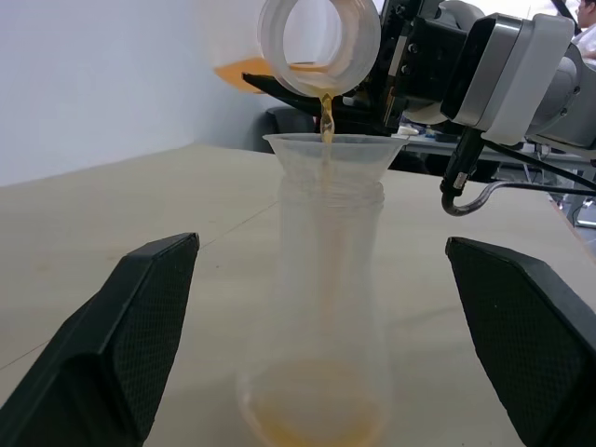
**What depth does the camera see point [409, 14] at?**
About 0.168 meters.

**point [547, 338] further from lens than point [398, 32]**
No.

**How far does the camera sit from point [562, 143]?**
About 0.215 meters.

